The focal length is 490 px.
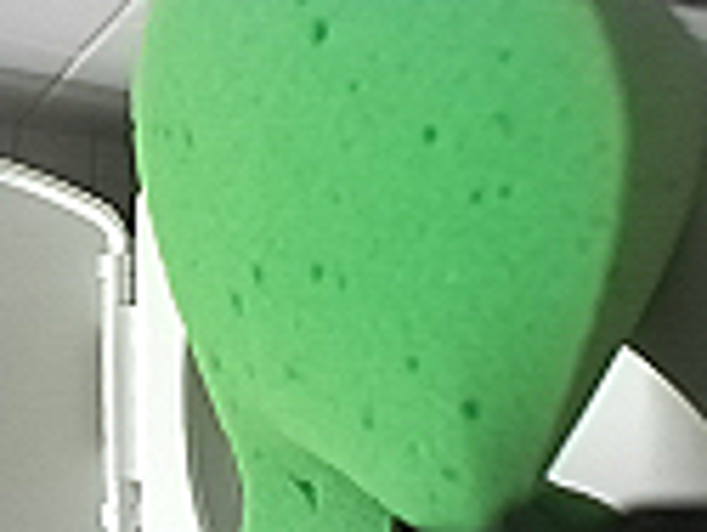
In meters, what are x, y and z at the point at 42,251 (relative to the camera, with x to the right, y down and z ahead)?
(-0.231, -0.010, 0.372)

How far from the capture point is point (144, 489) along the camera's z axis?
352mm

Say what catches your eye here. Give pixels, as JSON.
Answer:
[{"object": "sponge", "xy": [387, 240]}]

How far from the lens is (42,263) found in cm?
37.2

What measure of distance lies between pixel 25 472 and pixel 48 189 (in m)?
0.207

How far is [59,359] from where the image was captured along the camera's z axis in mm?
374

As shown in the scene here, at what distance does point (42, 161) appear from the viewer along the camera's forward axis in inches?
23.29

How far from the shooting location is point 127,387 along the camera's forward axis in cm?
36.8

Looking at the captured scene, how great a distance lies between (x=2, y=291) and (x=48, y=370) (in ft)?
0.216

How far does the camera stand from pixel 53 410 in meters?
0.371

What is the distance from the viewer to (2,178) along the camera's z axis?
355 mm

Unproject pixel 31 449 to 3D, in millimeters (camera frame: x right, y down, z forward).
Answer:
(-236, 135, 365)

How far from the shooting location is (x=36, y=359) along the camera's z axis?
0.369 metres
